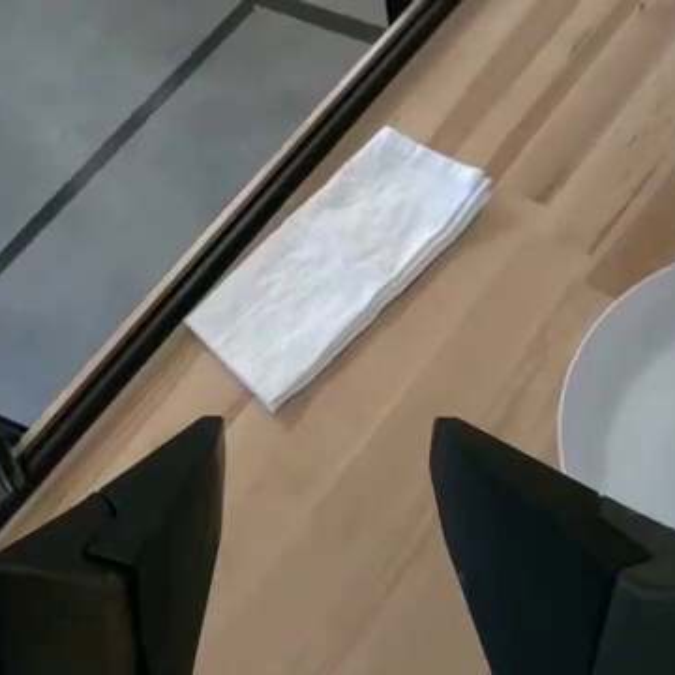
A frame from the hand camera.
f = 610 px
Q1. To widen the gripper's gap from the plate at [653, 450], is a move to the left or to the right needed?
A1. left

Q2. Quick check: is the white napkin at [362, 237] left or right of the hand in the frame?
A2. right

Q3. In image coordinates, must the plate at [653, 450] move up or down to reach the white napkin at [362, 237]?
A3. up

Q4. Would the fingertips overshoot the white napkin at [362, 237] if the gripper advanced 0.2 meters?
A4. no

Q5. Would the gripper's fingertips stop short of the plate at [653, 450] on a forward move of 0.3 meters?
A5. no

